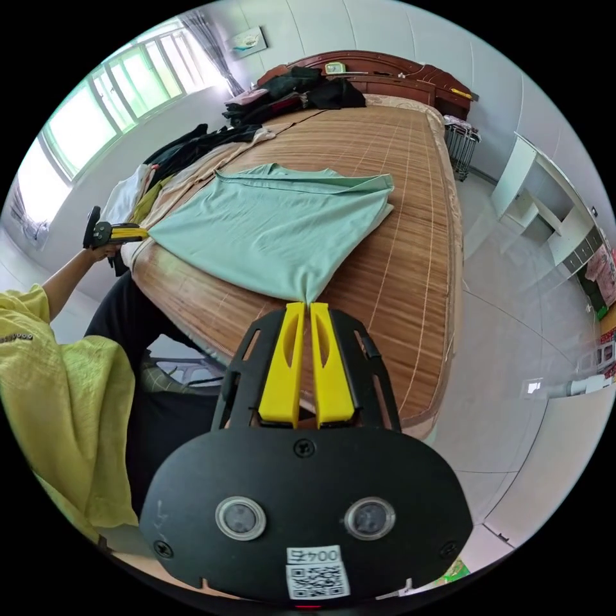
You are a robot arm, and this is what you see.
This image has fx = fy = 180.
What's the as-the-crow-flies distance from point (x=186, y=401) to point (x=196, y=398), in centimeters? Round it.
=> 2
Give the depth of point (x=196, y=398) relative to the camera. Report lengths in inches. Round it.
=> 11
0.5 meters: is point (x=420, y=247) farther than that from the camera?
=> no
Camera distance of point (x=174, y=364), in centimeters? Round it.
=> 55
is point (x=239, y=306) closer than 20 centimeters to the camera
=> no
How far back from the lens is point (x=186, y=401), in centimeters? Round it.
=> 26
